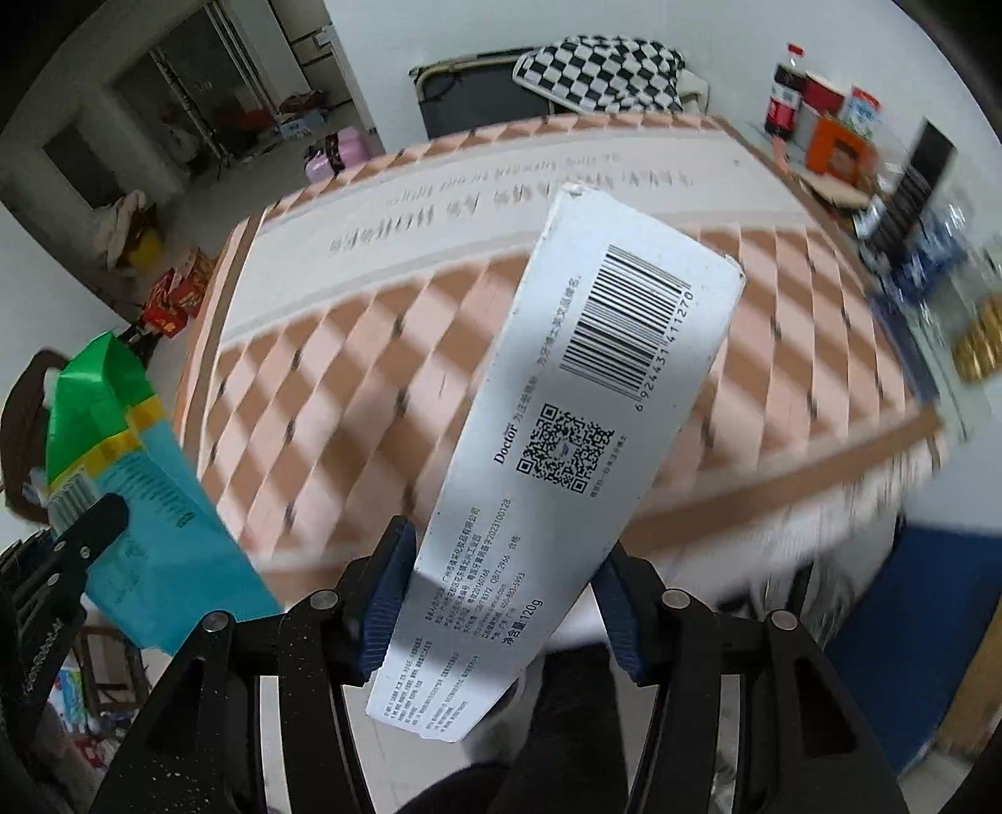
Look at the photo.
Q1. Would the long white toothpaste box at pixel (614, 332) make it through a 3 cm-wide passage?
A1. Nope

